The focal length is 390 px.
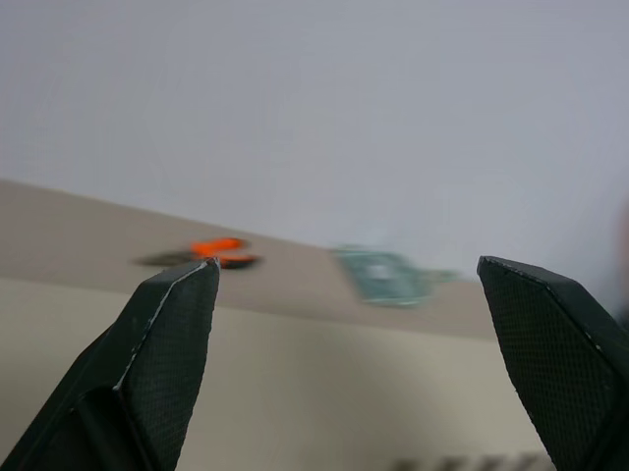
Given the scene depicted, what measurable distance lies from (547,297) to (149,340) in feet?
0.23

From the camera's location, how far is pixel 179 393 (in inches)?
2.92

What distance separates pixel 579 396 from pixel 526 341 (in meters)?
0.02

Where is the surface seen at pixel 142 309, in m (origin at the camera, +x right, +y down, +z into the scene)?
(-0.030, 0.013, 0.068)

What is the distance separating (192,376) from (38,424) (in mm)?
31

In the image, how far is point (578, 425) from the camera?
0.06 meters

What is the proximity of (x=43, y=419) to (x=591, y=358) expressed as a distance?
0.270ft

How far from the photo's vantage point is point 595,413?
0.06 meters

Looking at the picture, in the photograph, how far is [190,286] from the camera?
0.267 feet

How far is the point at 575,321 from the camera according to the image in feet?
0.21

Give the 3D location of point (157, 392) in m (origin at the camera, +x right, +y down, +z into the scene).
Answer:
(-0.027, 0.026, 0.065)

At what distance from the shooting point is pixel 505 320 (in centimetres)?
8.9

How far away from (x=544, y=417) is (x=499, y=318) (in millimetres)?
24

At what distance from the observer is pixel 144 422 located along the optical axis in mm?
62

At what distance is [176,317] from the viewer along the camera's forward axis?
0.07 meters

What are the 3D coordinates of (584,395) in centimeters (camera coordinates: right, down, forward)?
(4.4, 2.6, 6.2)

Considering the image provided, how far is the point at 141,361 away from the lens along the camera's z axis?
60 millimetres
